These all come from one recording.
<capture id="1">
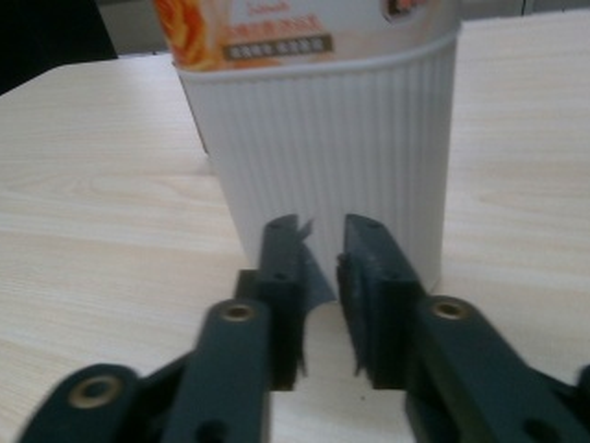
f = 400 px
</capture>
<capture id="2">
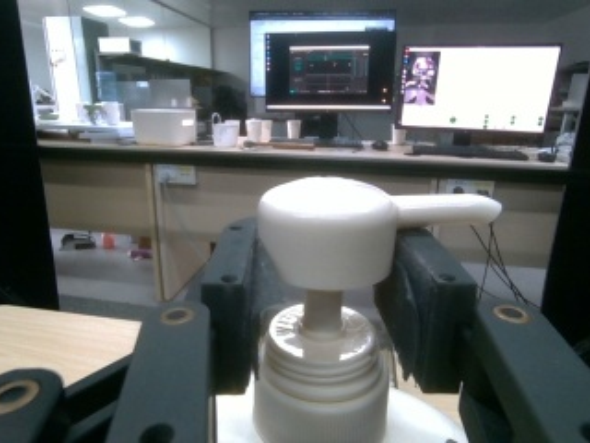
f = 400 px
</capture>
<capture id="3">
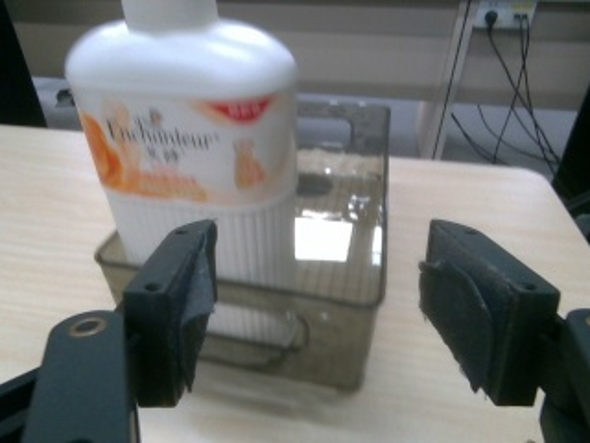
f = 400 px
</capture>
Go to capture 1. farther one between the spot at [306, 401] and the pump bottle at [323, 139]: spot at [306, 401]
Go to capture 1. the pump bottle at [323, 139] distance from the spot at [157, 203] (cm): 20
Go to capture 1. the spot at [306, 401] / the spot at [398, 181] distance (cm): 10
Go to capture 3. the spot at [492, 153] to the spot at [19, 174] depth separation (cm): 117
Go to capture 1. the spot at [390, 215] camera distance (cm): 14
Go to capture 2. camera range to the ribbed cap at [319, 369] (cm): 8
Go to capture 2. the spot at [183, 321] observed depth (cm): 7
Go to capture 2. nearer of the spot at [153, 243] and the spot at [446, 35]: spot at [153, 243]
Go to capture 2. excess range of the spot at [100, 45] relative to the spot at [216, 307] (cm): 384
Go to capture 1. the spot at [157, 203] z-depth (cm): 30
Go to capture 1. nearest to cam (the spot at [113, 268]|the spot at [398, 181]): spot at [398, 181]
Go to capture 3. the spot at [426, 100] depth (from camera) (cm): 152
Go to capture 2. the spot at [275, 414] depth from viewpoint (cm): 8
